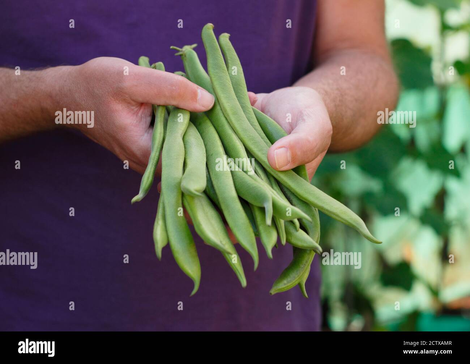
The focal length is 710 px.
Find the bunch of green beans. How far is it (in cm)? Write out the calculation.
Pixel: (231, 176)
Opposite edges: (173, 48), (306, 296)
Size in pixels = √((306 - 173)² + (296 - 48)²) = 281 px
True size ≈ 23.9 cm
Depth = focal length × true size / size in pixels = 710 × 23.9 / 281 = 60.4 cm
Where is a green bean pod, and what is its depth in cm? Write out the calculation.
Pixel: (262, 147)
Opposite edges: (202, 31), (373, 241)
Size in pixels = √((373 - 202)² + (241 - 31)²) = 271 px
True size ≈ 24.1 cm
Depth = focal length × true size / size in pixels = 710 × 24.1 / 271 = 63.1 cm
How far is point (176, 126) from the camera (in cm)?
63.4
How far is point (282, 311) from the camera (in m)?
0.830
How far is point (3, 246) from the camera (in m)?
0.788
